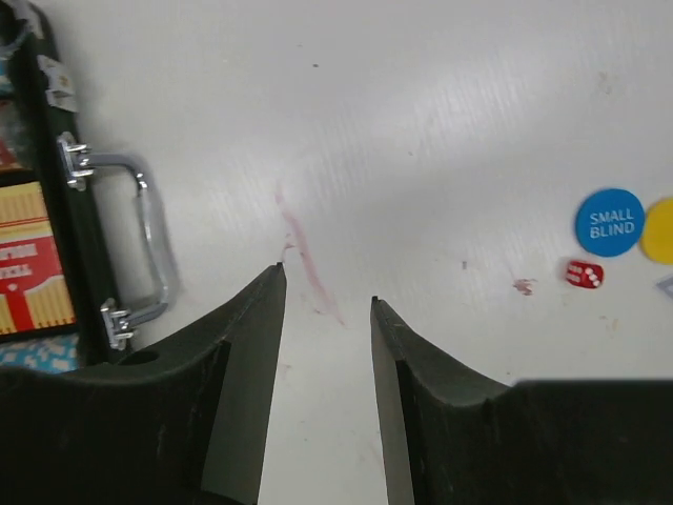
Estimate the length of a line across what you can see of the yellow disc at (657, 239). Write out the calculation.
Real size: about 4.3 cm
Edges: (657, 203), (657, 261)
Size in pixels = 261 - 203 = 58 px
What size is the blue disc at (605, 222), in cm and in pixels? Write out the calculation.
Real size: about 5.2 cm
Edges: (575, 222), (644, 222)
Size in pixels = 644 - 575 = 69 px
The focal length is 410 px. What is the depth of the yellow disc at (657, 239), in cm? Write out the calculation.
Distance = focal length * real size / size in pixels = 410 * 4.3 / 58 = 30.4 cm
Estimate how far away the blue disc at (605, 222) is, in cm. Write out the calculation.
Distance = focal length * real size / size in pixels = 410 * 5.2 / 69 = 30.9 cm
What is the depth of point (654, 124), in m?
0.289
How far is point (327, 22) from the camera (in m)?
0.267
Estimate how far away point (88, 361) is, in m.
0.258
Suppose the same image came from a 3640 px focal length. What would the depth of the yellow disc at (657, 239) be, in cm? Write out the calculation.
Distance = focal length * real size / size in pixels = 3640 * 4.3 / 58 = 269.9 cm
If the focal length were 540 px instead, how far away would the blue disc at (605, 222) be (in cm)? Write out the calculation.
Distance = focal length * real size / size in pixels = 540 * 5.2 / 69 = 40.7 cm
